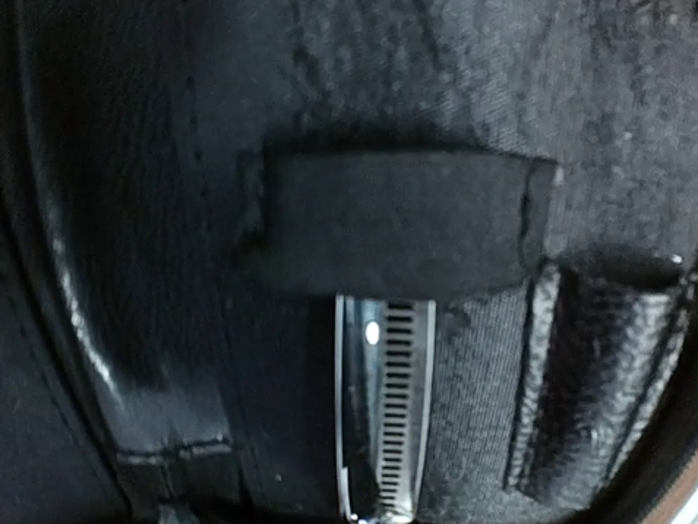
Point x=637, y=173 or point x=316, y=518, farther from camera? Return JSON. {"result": "point x=316, y=518"}
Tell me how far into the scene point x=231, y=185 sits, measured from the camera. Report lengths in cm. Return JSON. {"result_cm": 6.5}
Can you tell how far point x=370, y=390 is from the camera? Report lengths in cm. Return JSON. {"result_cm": 7.8}
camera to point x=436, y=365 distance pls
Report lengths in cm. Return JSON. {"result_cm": 7.6}
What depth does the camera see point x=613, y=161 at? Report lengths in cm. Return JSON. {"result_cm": 6.3}
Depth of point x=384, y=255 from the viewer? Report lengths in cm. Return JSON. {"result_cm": 6.1}
